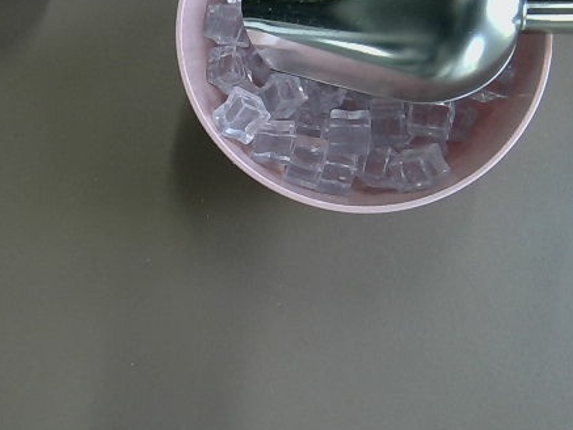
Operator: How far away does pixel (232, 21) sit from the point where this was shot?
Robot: 0.353 m.
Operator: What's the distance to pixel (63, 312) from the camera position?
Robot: 0.401 m.
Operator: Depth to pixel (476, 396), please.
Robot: 0.401 m.
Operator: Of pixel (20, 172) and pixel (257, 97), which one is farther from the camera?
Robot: Pixel (20, 172).
